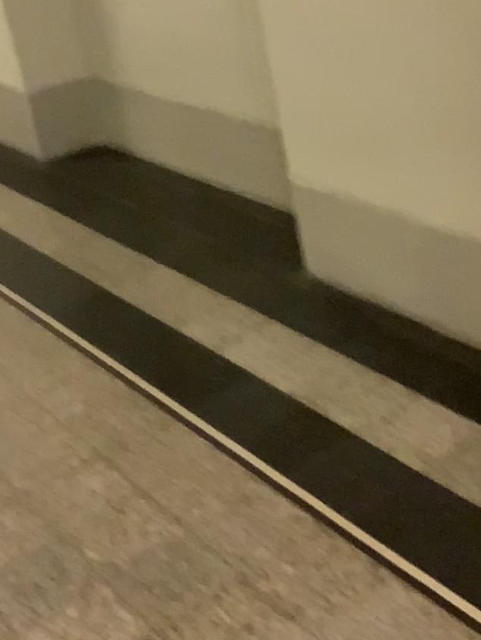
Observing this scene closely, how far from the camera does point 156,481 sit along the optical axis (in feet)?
8.88

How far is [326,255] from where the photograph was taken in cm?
335

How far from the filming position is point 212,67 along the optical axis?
392 cm

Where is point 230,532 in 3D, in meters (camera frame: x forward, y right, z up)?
(2.51, -0.02, -0.42)

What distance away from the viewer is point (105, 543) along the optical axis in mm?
2544

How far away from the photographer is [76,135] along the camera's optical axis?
489 cm

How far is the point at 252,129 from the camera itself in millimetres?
3856

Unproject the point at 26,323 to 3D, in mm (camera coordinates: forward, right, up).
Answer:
(3559, -626, -7)

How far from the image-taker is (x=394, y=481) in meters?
2.55

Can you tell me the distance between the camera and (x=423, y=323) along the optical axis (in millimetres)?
3104

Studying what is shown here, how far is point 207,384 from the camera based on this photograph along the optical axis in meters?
3.04
